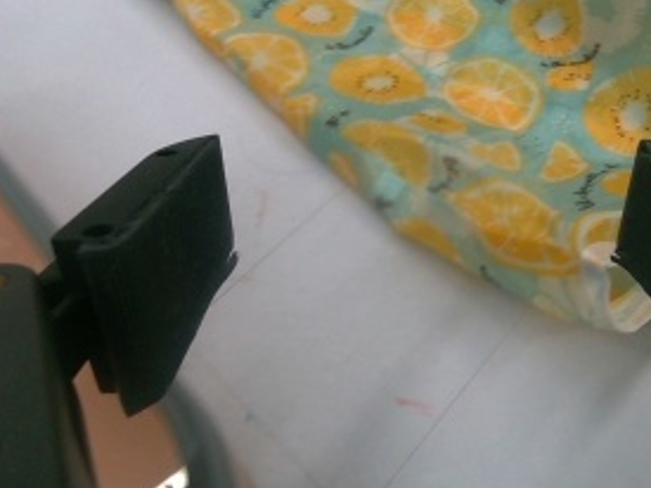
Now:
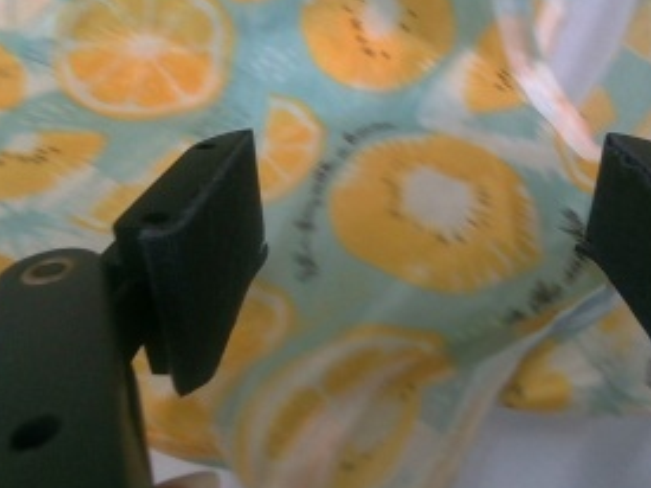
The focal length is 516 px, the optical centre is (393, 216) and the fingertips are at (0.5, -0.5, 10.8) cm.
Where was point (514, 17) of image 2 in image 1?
out of view
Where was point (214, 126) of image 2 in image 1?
[520, 141]
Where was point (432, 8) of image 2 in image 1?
out of view
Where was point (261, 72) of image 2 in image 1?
[554, 125]
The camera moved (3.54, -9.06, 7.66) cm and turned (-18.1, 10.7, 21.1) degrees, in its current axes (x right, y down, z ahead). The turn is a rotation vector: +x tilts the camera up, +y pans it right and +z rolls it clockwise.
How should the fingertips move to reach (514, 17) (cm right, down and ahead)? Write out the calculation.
Same point in image 1: out of view, so can't triangulate
Depth ≈ 13.4 cm
Right of the camera = (x − centre x) × depth / focal length = (514 − 393) × 13.4 / 516 = 3.1 cm
Down from the camera = (y − centre y) × depth / focal length = (17 − 216) × 13.4 / 516 = -5.2 cm
From the fingertips = (right, down, depth) − fingertips = (3.1, -5.2, 13.4) − (0.5, -0.5, 10.8) = (2.6, -4.7, 2.6) cm
Would closing now pinch that exact spot? no
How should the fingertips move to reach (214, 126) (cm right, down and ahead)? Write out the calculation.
Same point in image 1: (520, 141)
Lens distortion: small
Without the rotation = (520, 141) rotated by (18.1, -10.7, -21.1) degrees = (361, -61)
Parallax in y = -61 − 126 = -187 px
Pixels from centre = -61 − 216 = -277 px
Depth = (focal length × move down − pixels from centre × move ahead) / parallax = (516 × (-9.06) − (-277) × 7.66) / (-187) = (-4674.96 − (-2121.82)) / (-187) = -2553.14 / (-187) = 13.7 cm
Right of the camera = (x − centre x) × depth / focal length = (214 − 393) × 13.7 / 516 = -4.8 cm
Down from the camera = (y − centre y) × depth / focal length = (126 − 216) × 13.7 / 516 = -2.4 cm
From the fingertips = (right, down, depth) − fingertips = (-4.8, -2.4, 13.7) − (0.5, -0.5, 10.8) = (-5.3, -1.9, 2.9) cm
Would closing now pinch that exact spot? no
